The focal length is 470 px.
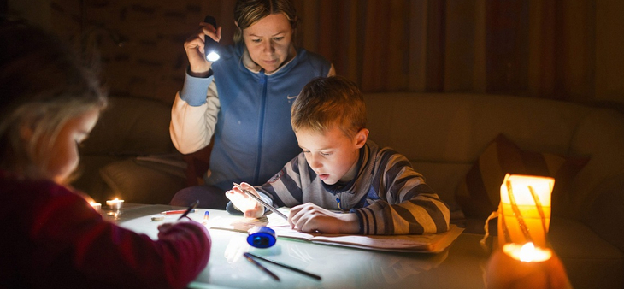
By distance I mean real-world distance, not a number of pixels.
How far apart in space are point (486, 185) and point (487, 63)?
0.85m

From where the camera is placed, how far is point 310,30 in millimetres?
2914

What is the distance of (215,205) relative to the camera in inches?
68.8

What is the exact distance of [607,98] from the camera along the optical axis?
2.45 m

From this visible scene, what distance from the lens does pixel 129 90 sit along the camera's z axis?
11.4 ft

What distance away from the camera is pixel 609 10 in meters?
2.42

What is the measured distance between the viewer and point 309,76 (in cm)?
189

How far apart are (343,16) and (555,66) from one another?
1219mm

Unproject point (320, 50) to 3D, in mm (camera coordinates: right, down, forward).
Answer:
(50, -575, 2877)

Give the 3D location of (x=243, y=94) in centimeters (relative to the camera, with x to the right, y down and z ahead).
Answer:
(-28, -20, 191)

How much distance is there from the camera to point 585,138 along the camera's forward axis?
7.00ft

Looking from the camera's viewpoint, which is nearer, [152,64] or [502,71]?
[502,71]

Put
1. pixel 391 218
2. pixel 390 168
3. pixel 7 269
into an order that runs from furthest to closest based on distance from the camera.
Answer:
pixel 390 168 → pixel 391 218 → pixel 7 269

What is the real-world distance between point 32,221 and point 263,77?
1.34 metres

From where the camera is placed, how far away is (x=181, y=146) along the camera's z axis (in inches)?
72.2

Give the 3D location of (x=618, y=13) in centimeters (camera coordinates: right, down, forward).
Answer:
(157, -67, 239)

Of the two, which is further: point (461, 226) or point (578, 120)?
point (578, 120)

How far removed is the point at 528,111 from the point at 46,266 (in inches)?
86.4

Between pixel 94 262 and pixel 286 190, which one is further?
pixel 286 190

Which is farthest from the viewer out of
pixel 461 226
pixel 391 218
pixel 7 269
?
pixel 461 226

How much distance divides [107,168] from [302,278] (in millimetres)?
1874

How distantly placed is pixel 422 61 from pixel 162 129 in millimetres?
1615

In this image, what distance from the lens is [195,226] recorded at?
0.81m
